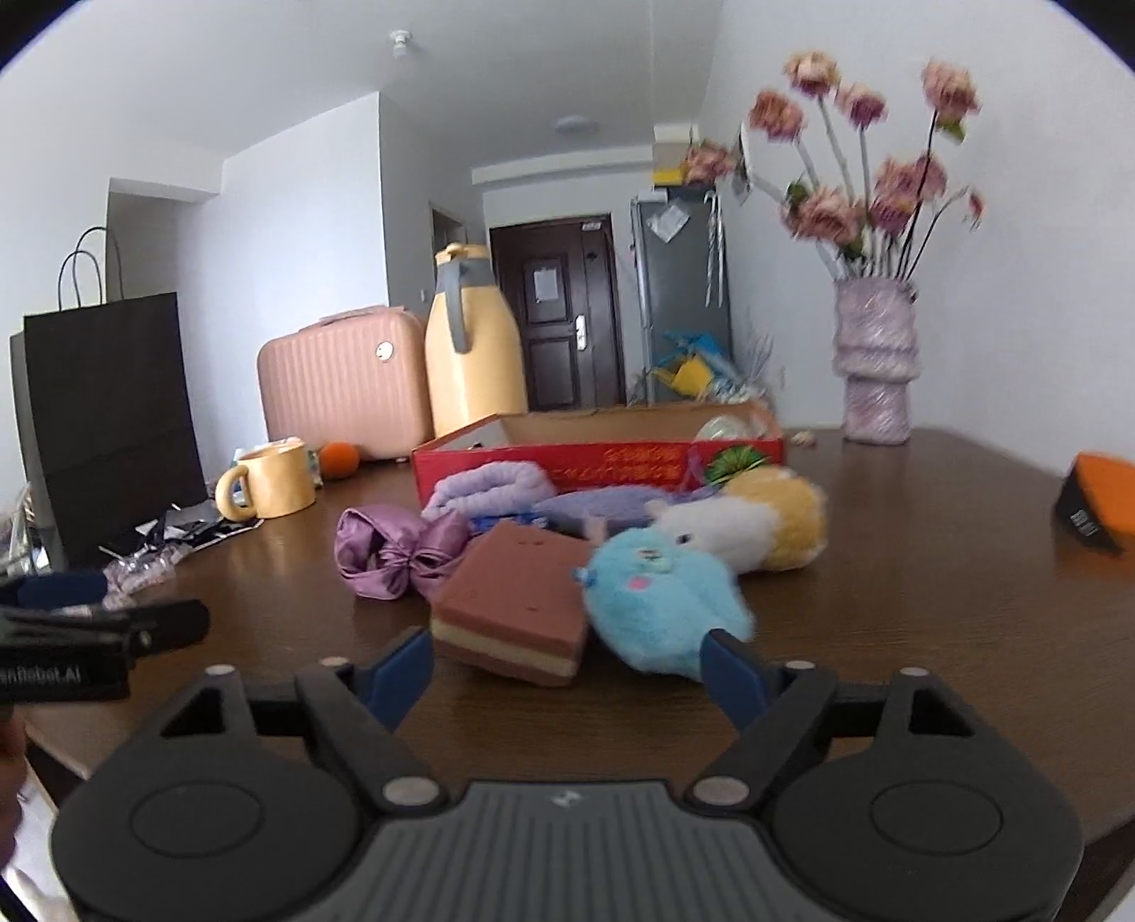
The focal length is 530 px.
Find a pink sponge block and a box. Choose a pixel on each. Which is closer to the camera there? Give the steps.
Pink sponge block: at (510, 613), depth ≈ 23.6 cm
Box: at (585, 450), depth ≈ 43.5 cm
Compare the depths: 23.6 < 43.5
Answer: pink sponge block
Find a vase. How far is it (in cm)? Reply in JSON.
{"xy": [877, 344], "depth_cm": 62.1}
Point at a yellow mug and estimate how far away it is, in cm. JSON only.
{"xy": [274, 475], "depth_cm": 56.5}
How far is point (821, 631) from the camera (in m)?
0.257
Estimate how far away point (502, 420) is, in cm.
68.2
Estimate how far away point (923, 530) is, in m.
0.365
